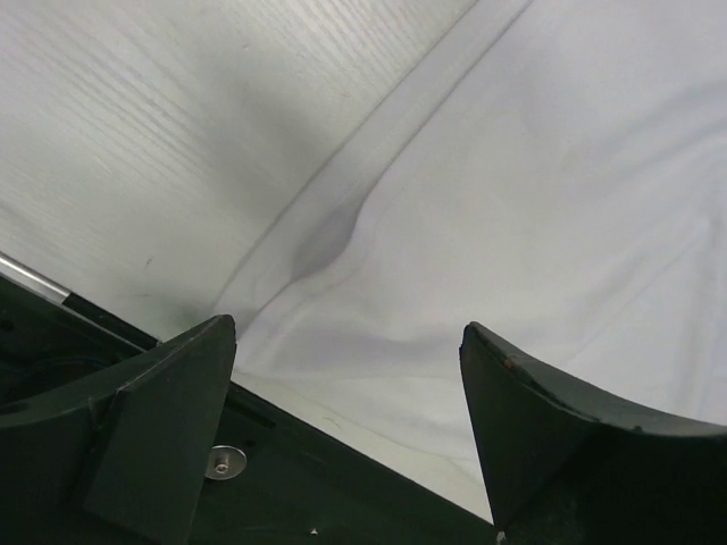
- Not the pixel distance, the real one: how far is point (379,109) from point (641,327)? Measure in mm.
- 232 mm.
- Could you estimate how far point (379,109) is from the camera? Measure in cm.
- 20.1 cm.
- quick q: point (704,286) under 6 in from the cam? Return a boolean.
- False
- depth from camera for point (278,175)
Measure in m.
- 0.206 m.
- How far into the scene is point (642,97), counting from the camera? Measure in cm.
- 22.0 cm.
